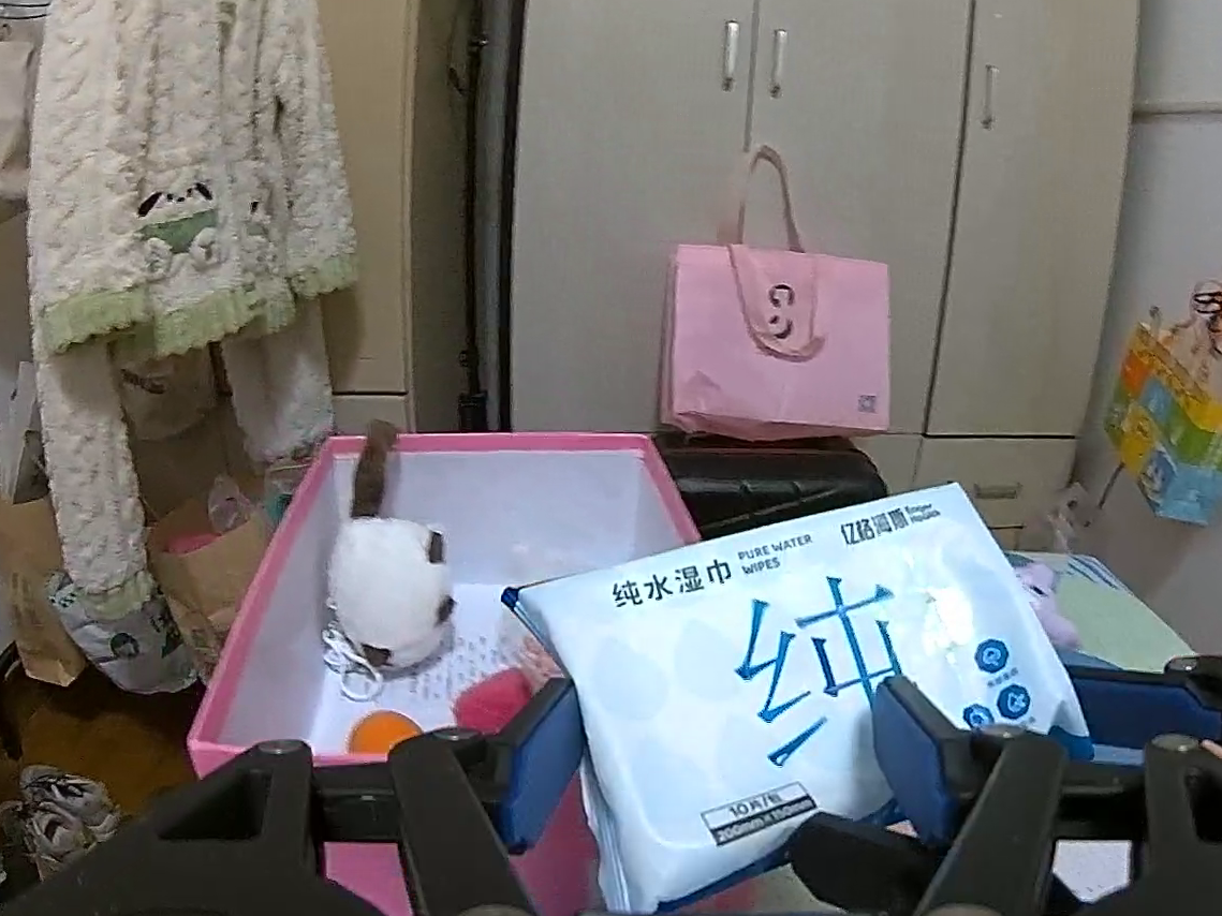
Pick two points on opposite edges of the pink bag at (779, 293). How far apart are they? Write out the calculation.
True size ≈ 31.9 cm
Endpoints: (668, 293), (888, 293)
Size in the image = 888 - 668 = 220 px
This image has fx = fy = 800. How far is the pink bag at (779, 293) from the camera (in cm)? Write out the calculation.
Distance from the camera = focal length · true size / size in the image = 800 · 31.9 / 220 = 116.0 cm
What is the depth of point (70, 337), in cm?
58.8
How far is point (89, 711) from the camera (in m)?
1.120
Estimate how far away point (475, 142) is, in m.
1.232
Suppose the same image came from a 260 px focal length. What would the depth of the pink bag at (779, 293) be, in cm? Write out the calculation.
Distance from the camera = focal length · true size / size in the image = 260 · 31.9 / 220 = 37.7 cm
